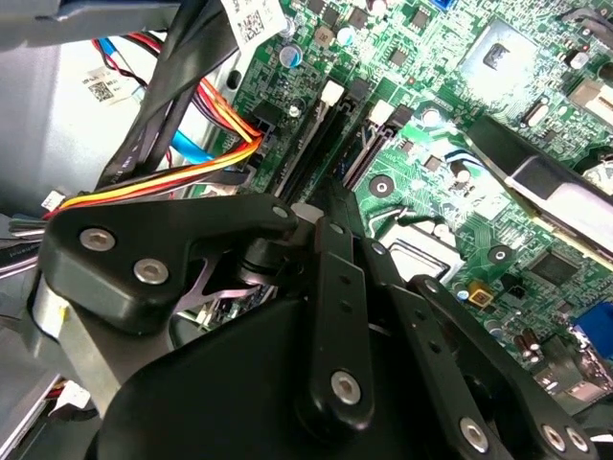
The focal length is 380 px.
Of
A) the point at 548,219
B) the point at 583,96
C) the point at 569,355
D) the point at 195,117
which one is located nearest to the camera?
the point at 548,219

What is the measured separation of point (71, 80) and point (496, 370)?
21.9cm

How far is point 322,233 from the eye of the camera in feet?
0.379

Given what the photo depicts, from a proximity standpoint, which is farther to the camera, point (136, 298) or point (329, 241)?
point (329, 241)

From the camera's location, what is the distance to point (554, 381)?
230 millimetres

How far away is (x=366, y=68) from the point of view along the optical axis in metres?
0.158

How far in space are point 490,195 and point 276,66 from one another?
117 mm

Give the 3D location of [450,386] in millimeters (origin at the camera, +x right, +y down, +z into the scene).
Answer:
(29, 31, 74)

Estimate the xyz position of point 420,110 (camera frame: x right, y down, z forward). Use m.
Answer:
(0.050, -0.051, 0.165)

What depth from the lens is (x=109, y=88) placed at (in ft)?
0.428

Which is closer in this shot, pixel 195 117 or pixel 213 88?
pixel 213 88

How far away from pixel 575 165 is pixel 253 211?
6.04 inches

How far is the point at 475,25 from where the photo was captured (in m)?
0.147

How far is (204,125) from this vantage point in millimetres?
183

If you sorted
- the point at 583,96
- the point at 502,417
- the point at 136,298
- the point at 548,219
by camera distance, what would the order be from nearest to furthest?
the point at 136,298 → the point at 502,417 → the point at 548,219 → the point at 583,96

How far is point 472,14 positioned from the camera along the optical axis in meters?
0.145

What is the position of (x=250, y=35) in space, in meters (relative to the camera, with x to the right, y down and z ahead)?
(-0.013, -0.045, 0.089)

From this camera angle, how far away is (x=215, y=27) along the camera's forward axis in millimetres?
98

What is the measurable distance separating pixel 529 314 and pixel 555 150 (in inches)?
3.95

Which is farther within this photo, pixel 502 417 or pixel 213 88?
pixel 213 88

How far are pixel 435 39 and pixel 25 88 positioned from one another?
20.0 cm

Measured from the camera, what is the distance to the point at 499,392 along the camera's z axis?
92 mm

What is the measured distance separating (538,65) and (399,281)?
0.365 ft
